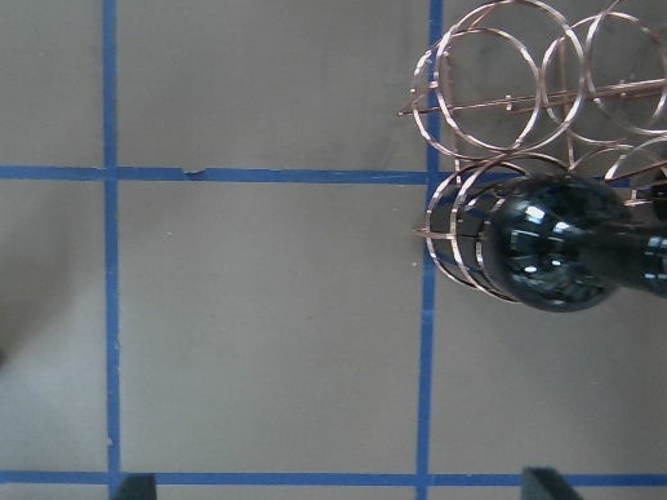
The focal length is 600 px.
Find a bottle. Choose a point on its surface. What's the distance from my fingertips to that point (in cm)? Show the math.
Where the fingertips would meet: pixel (335, 483), depth ≈ 16.0 cm
Bottle: pixel (561, 242), depth ≈ 28.2 cm
Ahead = object depth − fingertip depth = 28.2 − 16.0 = 12.2 cm
Right of the fingertips ≈ 11.5 cm
Down from the fingertips ≈ -6.8 cm
Straight-line distance = √(ahead² + right² + down²) = √(12.2² + 11.5² + (-6.8)²) = 18.1 cm
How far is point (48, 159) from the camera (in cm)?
44.6
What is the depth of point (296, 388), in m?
0.465
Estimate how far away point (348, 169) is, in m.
0.450
